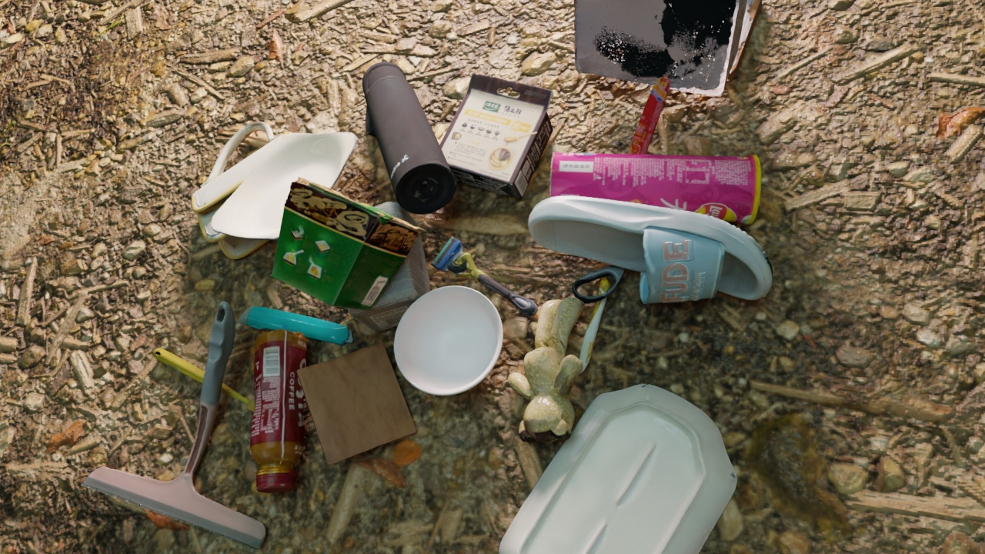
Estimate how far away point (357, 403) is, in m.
0.76
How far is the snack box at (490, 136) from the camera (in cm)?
85.0
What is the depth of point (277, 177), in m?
0.80
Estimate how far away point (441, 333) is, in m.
0.72
